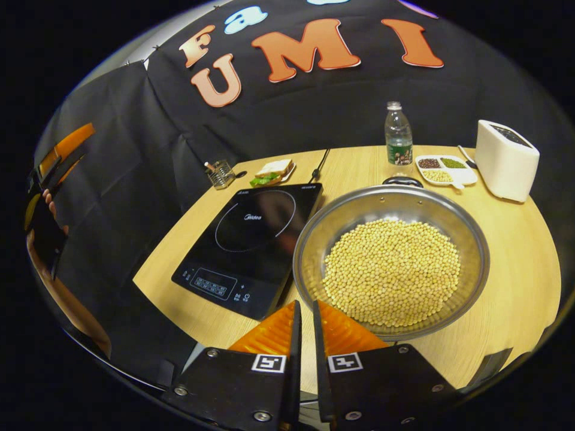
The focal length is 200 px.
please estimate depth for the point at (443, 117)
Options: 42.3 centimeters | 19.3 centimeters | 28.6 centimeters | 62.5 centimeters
42.3 centimeters

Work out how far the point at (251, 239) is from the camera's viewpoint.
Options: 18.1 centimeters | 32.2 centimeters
32.2 centimeters

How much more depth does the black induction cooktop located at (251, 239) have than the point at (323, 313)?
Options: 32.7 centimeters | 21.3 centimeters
21.3 centimeters

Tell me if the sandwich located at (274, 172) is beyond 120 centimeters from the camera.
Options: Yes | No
No

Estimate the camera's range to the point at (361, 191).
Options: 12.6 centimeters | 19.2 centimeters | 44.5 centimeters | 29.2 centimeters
29.2 centimeters

